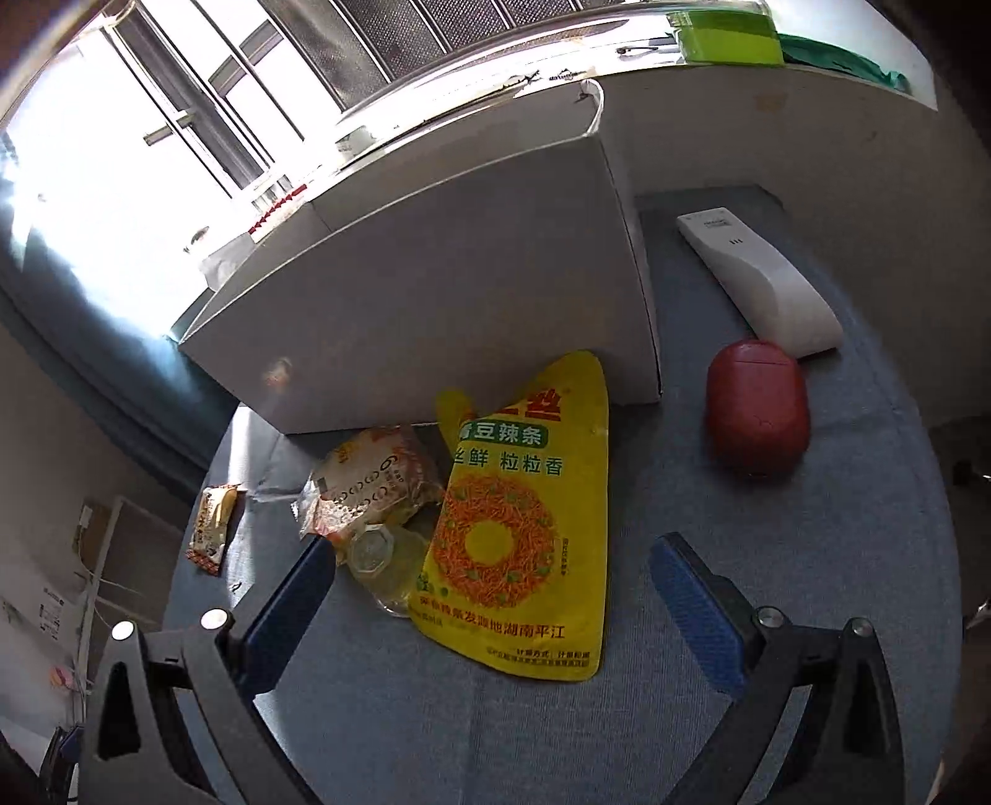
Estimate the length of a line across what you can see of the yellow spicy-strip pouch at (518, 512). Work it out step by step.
Actual size ≈ 5.9 cm
Edge pixels: (443, 507), (606, 518)
Size in the image = sqrt((606 - 443)^2 + (518 - 507)^2) = 163 px
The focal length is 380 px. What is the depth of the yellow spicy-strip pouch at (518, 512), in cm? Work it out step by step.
Depth = focal length * actual size / size in the image = 380 * 5.9 / 163 = 13.8 cm
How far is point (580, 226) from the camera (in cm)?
9.9
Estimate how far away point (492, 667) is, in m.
0.13
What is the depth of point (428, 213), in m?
0.10
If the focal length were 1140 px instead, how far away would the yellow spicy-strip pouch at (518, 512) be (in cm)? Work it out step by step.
Depth = focal length * actual size / size in the image = 1140 * 5.9 / 163 = 41.3 cm
